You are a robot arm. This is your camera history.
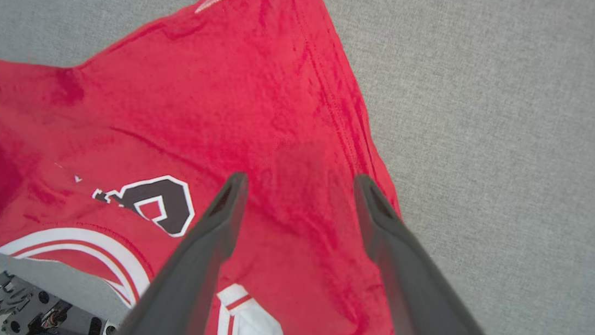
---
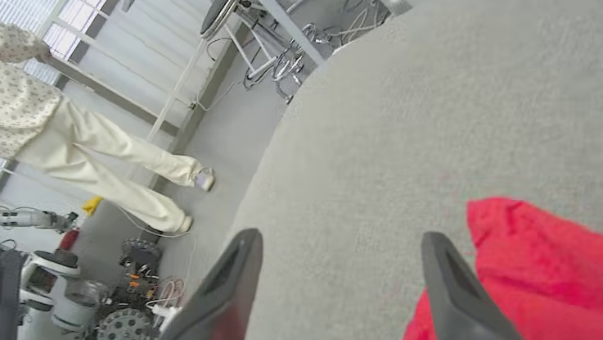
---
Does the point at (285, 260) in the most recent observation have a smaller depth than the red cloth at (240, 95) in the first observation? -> no
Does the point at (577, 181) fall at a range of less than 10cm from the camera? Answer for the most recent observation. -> no
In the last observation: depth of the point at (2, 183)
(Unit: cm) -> roughly 294.4cm
